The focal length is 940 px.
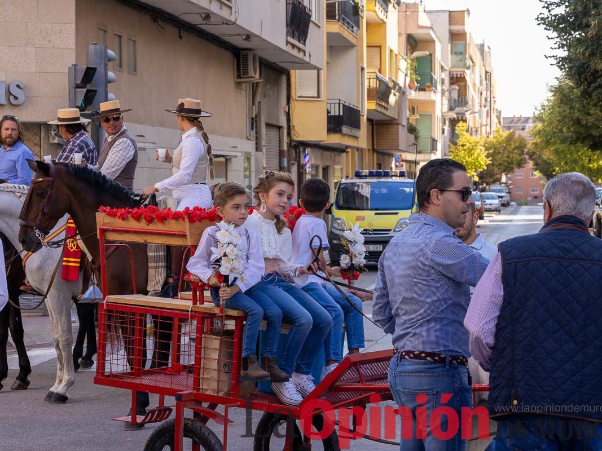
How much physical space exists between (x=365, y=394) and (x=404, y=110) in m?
45.8

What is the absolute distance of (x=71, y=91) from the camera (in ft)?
39.6

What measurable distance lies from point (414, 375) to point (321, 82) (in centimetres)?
2781

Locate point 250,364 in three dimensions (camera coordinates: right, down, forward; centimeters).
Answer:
(-28, 79, 530)

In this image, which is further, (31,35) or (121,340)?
(31,35)

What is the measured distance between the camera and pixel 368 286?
18.0 m

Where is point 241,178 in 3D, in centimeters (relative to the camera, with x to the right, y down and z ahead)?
(-152, -120, 2403)

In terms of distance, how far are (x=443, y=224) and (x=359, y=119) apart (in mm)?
33516

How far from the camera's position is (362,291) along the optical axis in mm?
6203

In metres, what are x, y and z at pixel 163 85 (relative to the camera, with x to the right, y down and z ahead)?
(-2.76, -2.80, 18.75)

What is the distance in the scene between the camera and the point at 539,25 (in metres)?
27.9

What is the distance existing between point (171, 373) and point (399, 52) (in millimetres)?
45843

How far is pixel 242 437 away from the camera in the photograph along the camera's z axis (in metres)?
7.21

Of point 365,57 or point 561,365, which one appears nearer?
point 561,365

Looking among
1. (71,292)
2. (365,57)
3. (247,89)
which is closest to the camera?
(71,292)

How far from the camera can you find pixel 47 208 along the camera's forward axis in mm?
7730

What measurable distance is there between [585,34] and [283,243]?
905 inches

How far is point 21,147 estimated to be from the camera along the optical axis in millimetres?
10710

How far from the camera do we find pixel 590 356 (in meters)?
3.48

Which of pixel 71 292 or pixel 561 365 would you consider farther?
pixel 71 292

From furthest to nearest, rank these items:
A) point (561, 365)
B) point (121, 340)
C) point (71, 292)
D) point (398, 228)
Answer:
point (398, 228)
point (71, 292)
point (121, 340)
point (561, 365)

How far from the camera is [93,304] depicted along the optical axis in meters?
10.4

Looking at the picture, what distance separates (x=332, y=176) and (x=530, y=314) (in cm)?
3560
